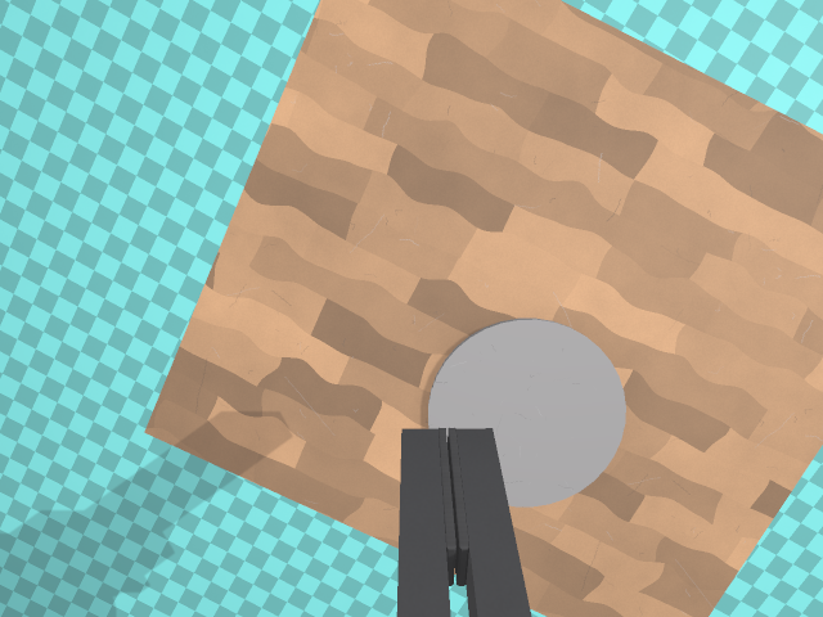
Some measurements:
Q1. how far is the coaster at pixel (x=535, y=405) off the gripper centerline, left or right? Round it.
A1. 5 cm to the right

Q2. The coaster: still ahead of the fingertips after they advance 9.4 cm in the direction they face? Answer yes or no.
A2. no

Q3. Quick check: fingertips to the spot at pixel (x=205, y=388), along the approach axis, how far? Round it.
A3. 8 cm

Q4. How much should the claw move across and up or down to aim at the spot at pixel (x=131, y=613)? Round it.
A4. 16 cm to the left, 16 cm down

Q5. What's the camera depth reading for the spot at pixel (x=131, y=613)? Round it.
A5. 25 cm

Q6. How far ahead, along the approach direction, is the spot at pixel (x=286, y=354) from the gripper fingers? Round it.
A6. 9 cm

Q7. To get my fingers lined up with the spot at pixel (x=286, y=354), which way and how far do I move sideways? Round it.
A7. 7 cm to the left

